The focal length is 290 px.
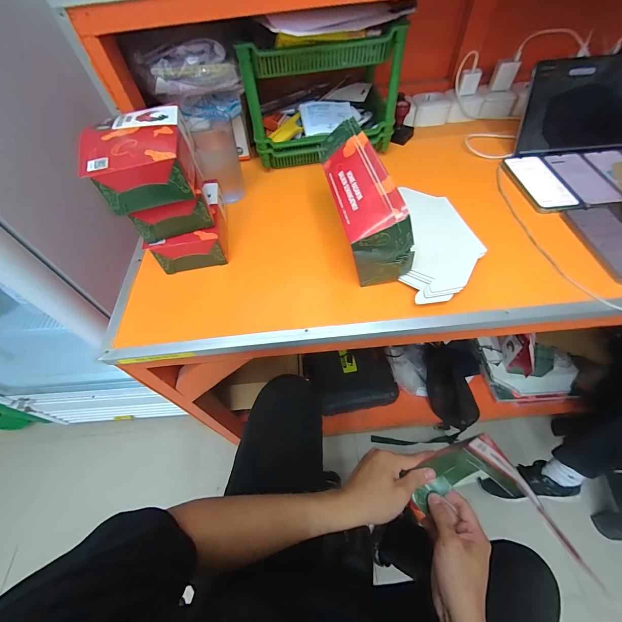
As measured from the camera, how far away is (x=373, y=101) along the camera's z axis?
69.6 cm

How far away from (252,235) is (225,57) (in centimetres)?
30.9

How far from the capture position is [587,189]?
0.552 meters

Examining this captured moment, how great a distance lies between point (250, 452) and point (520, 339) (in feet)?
2.787

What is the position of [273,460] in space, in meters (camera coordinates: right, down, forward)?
(-0.074, 0.297, 0.583)

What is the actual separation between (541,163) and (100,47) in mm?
810

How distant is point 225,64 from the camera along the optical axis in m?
0.535

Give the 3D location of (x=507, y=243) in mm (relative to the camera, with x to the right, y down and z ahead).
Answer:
(343, -118, 514)

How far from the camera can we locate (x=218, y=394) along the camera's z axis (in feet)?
2.828

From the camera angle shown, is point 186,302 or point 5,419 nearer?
point 186,302

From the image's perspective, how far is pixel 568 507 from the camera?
105.7 cm

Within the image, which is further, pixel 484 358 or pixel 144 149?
pixel 484 358

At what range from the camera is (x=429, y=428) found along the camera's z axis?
103.5 centimetres

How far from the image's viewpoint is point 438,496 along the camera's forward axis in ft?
1.316

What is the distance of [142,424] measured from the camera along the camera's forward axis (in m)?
1.198

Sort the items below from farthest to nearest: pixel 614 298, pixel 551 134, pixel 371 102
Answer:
pixel 371 102 > pixel 551 134 > pixel 614 298

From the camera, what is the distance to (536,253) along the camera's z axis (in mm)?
486

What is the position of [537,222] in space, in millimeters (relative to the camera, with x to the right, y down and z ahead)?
(407, -159, 530)

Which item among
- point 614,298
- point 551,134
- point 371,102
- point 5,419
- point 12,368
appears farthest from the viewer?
point 5,419

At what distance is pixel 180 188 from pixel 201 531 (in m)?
0.431

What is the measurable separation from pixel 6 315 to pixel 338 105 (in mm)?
1046

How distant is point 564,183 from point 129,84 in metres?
0.816

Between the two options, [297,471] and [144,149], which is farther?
[297,471]
